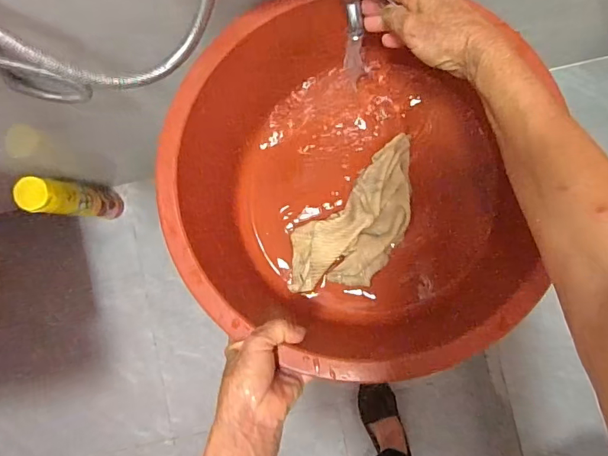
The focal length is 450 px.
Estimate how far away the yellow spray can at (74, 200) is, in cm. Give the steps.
Edges: (11, 193), (123, 201)
Actual size ≈ 23.3 cm
Apparent size = sqrt((123 - 11)^2 + (201 - 193)^2) = 112 px
Depth = focal length * actual size / apparent size = 450 * 23.3 / 112 = 93.6 cm
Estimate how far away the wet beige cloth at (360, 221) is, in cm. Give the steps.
Edges: (409, 136), (290, 290)
Actual size ≈ 22.3 cm
Apparent size = sqrt((409 - 290)^2 + (290 - 136)^2) = 195 px
Depth = focal length * actual size / apparent size = 450 * 22.3 / 195 = 51.5 cm
